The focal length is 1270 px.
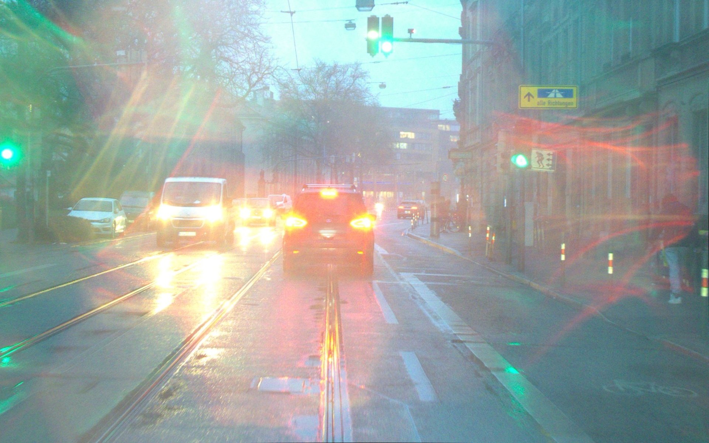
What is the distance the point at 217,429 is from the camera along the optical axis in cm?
831

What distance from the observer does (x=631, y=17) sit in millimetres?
28182

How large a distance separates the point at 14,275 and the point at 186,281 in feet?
11.2

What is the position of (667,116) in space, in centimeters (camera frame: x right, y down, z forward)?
(654, -207, 2624)

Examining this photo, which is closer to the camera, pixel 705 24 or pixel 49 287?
pixel 49 287

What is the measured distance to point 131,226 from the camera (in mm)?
47431

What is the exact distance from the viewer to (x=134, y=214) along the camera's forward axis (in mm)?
48111

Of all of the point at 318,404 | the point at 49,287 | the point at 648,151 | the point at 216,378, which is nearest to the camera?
the point at 318,404

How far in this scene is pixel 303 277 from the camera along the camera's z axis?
24470mm

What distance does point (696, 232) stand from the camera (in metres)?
18.4

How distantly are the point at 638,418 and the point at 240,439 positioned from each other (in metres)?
3.08

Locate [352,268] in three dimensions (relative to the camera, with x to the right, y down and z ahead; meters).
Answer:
(0.00, 1.00, 24.48)

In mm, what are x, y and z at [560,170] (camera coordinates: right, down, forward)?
(5640, -1261, 34263)

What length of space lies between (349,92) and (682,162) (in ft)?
25.2

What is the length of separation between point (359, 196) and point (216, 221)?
14475 millimetres

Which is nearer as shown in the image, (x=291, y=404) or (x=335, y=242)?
(x=291, y=404)

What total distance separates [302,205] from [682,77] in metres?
7.93

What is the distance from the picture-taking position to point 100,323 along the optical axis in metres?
14.6

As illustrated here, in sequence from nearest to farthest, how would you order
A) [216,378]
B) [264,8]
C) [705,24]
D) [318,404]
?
1. [318,404]
2. [216,378]
3. [705,24]
4. [264,8]

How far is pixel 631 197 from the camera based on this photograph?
28752 millimetres

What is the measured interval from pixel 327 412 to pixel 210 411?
0.84m

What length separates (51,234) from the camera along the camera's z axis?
1516 inches

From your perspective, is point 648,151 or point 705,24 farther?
point 648,151
